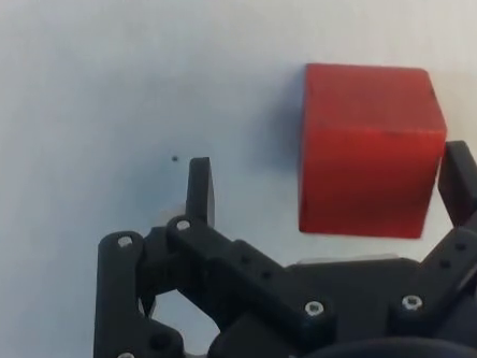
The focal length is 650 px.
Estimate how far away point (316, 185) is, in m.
0.231
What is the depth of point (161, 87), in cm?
27.4
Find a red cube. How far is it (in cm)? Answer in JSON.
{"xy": [373, 122], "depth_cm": 21.9}
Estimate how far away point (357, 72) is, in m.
0.253
